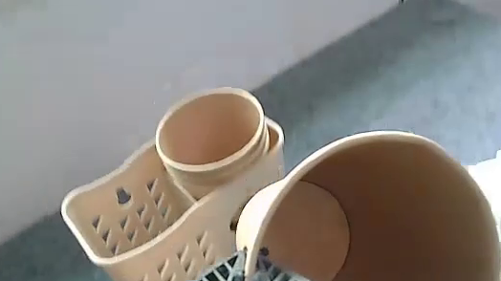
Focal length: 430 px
To bring the basket located at [140, 226] to the horizontal middle of the image, push it to the right.
Toward the tan paper cup located at [211, 136], the basket located at [140, 226] needs a camera-frame move of 5.7 centimeters to the right, 6.9 centimeters up and 1.0 centimeters back.
